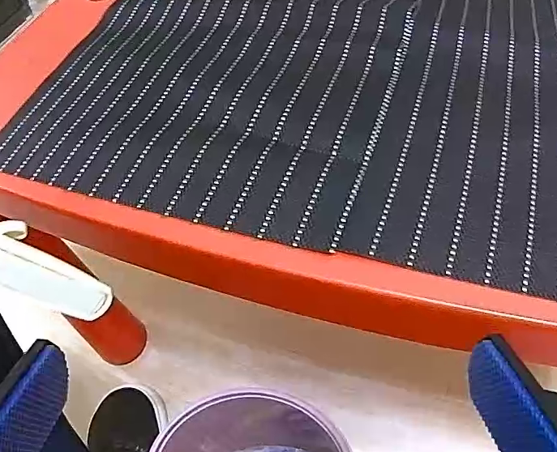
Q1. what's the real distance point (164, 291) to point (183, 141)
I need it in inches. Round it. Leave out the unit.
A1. 21

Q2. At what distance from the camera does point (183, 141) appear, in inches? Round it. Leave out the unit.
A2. 13

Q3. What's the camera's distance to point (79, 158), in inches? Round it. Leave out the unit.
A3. 13

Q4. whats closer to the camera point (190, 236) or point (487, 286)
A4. point (487, 286)

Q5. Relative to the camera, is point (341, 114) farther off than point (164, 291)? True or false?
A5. false

